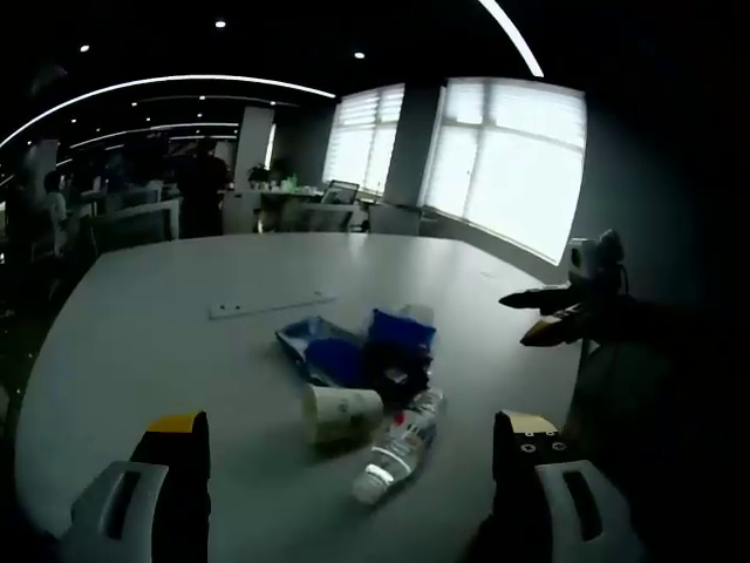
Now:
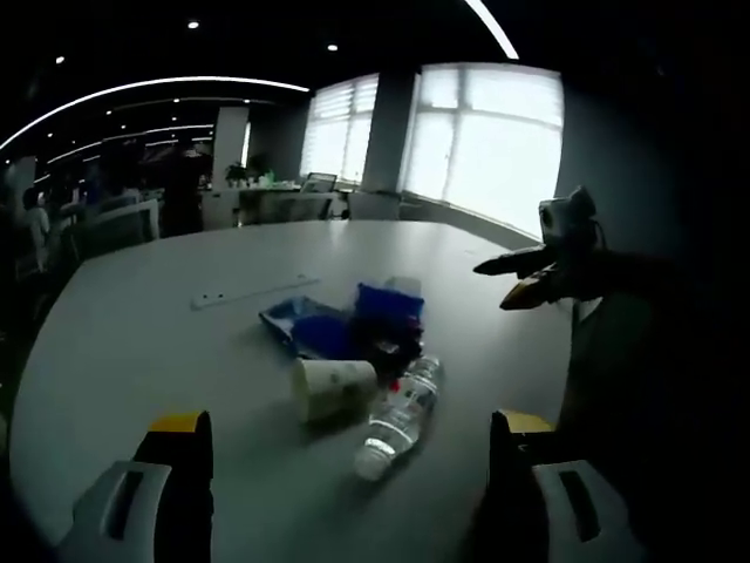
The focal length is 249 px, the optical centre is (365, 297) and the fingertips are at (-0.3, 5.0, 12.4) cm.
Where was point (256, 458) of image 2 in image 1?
[262, 473]
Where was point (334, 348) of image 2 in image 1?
[345, 373]
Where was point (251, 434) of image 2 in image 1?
[259, 450]
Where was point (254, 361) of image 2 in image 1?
[267, 380]
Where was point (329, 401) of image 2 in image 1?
[337, 429]
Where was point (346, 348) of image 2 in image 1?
[356, 374]
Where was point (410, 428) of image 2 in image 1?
[409, 459]
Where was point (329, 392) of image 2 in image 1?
[337, 421]
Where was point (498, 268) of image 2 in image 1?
[522, 302]
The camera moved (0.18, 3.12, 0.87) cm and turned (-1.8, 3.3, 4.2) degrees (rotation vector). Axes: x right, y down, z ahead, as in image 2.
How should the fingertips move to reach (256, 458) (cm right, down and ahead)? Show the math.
In image 1: (262, 473)
Lens distortion: too large to triangulate
Depth ≈ 20.7 cm
Right of the camera ≈ -11.7 cm
Down from the camera ≈ 17.2 cm
Offset = (right, down, depth) − fingertips = (-11.7, 17.2, 20.7) − (-0.3, 5.0, 12.4) = (-11.4, 12.2, 8.3) cm
Between the fingers? no
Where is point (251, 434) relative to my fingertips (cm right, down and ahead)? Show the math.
In image 1: (259, 450)
Lens distortion: too large to triangulate
Depth ≈ 23.2 cm
Right of the camera ≈ -13.0 cm
Down from the camera ≈ 15.7 cm
Offset = (right, down, depth) − fingertips = (-13.0, 15.7, 23.2) − (-0.3, 5.0, 12.4) = (-12.7, 10.7, 10.8) cm
Between the fingers? no
